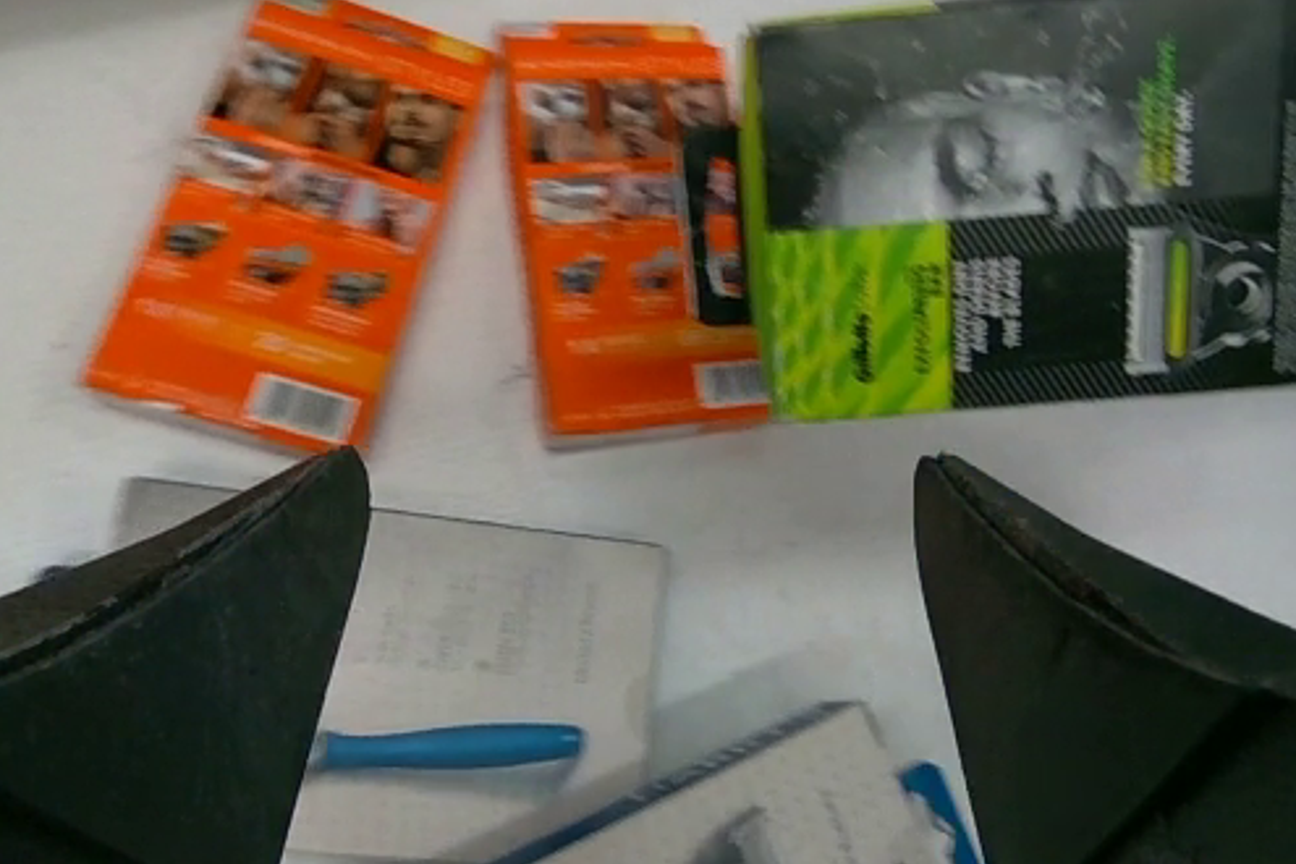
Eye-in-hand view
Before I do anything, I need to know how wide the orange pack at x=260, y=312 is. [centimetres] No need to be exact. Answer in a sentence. I'd put it at 10 cm.
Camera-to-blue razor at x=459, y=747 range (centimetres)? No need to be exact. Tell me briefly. Roughly 34 cm from the viewpoint.
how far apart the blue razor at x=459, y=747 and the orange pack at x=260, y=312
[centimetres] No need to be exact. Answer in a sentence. It comes to 17 cm.
